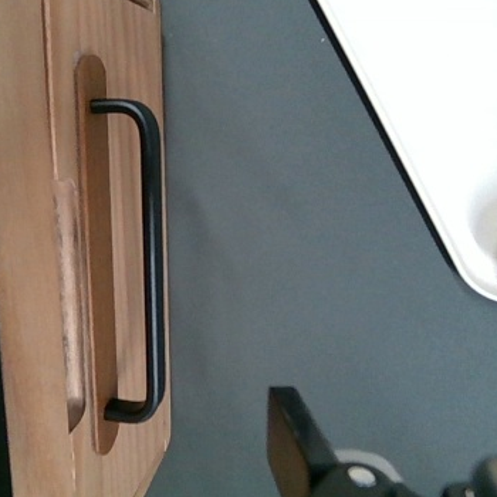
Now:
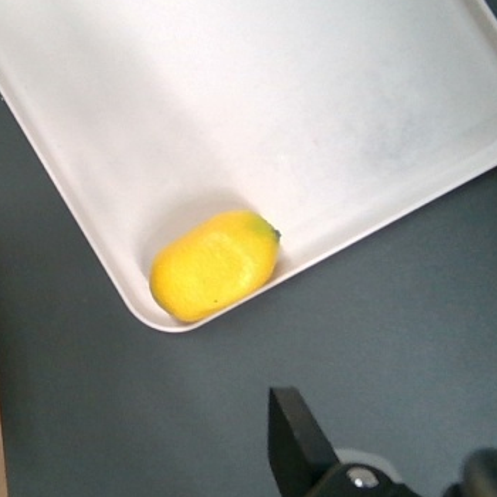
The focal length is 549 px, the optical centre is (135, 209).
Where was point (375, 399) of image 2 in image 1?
out of view
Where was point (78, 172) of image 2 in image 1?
[412, 124]
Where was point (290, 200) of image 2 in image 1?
out of view
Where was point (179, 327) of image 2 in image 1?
out of view
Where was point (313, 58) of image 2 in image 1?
out of view
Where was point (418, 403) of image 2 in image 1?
out of view
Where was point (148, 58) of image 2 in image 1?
out of view
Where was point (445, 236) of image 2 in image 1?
out of view
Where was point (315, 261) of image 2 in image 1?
out of view
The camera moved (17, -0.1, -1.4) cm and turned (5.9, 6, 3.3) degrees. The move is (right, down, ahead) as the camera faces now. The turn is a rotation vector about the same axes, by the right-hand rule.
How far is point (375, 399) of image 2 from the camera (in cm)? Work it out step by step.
Same point in image 1: out of view, so can't triangulate
Depth ≈ 34.2 cm
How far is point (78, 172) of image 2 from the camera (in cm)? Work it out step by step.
Same point in image 1: (412, 124)
Lens distortion: small
Without the rotation = (412, 124) rotated by (-5.9, -6, -3.3) degrees = (337, 170)
Disparity in x = 337 − 78 = 259 px
Pixels from centre = 337 − 135 = 202 px
Depth = (focal length × move right − pixels from centre × move ahead) ÷ disparity = (549 × 17 − 202 × (-1.4)) ÷ 259 = (9333 − (-282.8)) ÷ 259 = 9615.8 ÷ 259 = 37.1 cm
